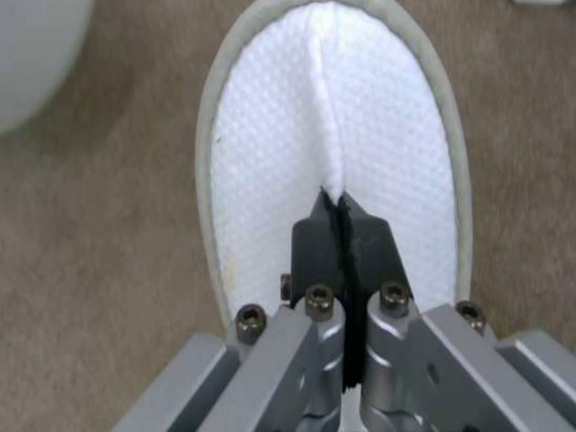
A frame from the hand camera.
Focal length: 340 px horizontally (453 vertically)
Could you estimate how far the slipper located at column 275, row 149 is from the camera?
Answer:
15 cm.
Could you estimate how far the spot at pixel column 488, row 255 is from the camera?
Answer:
36 cm.
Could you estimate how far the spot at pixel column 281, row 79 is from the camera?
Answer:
14 cm.
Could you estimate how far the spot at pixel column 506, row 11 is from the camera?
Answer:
40 cm.
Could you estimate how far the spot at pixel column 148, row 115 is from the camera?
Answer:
39 cm.
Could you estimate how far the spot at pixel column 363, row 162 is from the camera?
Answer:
14 cm.
